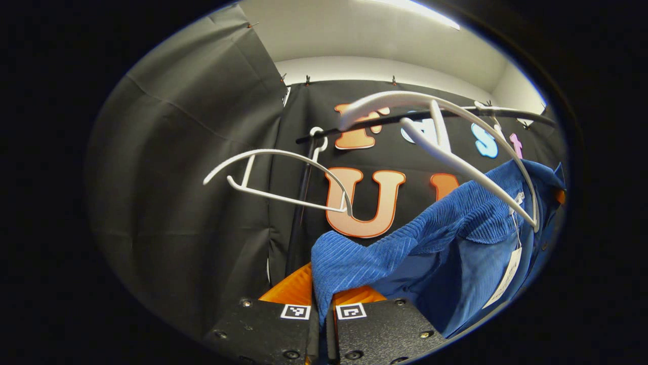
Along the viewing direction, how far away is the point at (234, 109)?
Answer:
About 0.491 m
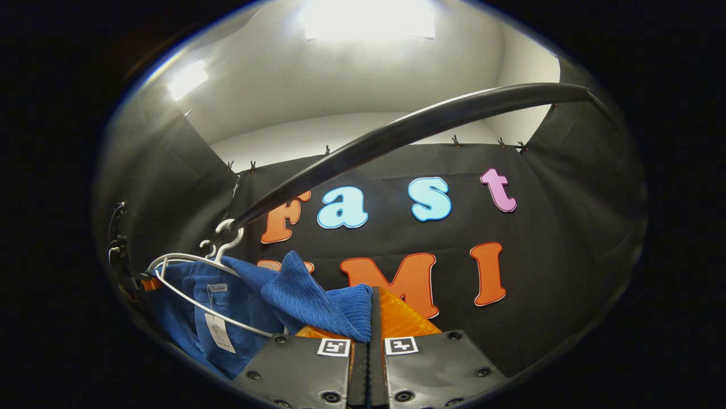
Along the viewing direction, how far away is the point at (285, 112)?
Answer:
About 1.455 m
